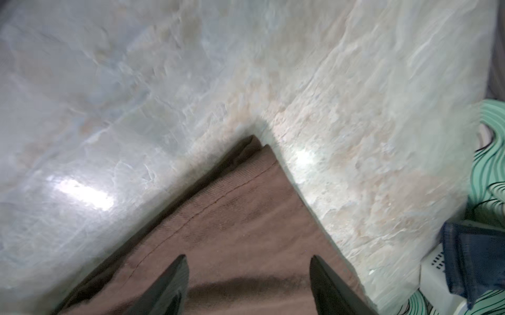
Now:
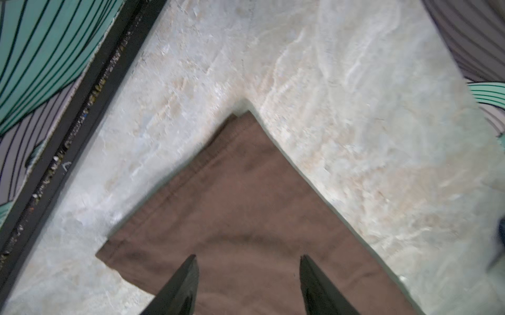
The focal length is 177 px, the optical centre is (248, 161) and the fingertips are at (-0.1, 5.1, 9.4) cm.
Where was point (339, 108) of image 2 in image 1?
[392, 95]
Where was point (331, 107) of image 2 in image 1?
[386, 92]
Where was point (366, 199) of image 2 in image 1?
[375, 202]
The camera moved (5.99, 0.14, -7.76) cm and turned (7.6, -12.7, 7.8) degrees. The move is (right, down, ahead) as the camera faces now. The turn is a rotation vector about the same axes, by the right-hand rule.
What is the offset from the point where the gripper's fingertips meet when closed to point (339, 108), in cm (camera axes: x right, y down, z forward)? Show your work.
Same point in image 1: (392, 95)
Lens distortion: small
Corrected for the turn = (392, 95) rotated by (-7.6, 12.7, -7.8) degrees = (450, 84)
Shift in x = 450 - 339 = 111 px
Pixels from centre = 450 - 248 = 202 px
Depth = (focal length * move right - pixels from centre * move ahead) / shift = (177 * 5.99 - 202 * (-7.76)) / 111 = (1060.23 - (-1567.52)) / 111 = 2627.75 / 111 = 23.7 cm
Right of the camera ~ 12.1 cm
Down from the camera ~ -6.7 cm
Offset = (right, down, depth) - fingertips = (12.1, -6.7, 23.7) - (-0.1, 5.1, 9.4) = (12.2, -11.8, 14.3) cm
Would the fingertips close on that exact spot? no
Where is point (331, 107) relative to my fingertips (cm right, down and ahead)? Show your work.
Same point in image 1: (386, 92)
Lens distortion: small
Corrected for the turn = (386, 92) rotated by (-7.6, 12.7, -7.8) degrees = (440, 82)
Shift in x = 440 - 331 = 109 px
Pixels from centre = 440 - 248 = 192 px
Depth = (focal length * move right - pixels from centre * move ahead) / shift = (177 * 5.99 - 192 * (-7.76)) / 109 = (1060.23 - (-1489.92)) / 109 = 2550.15 / 109 = 23.4 cm
Right of the camera ~ 10.9 cm
Down from the camera ~ -6.7 cm
Offset = (right, down, depth) - fingertips = (10.9, -6.7, 23.4) - (-0.1, 5.1, 9.4) = (11.0, -11.8, 14.0) cm
Would the fingertips close on that exact spot? no
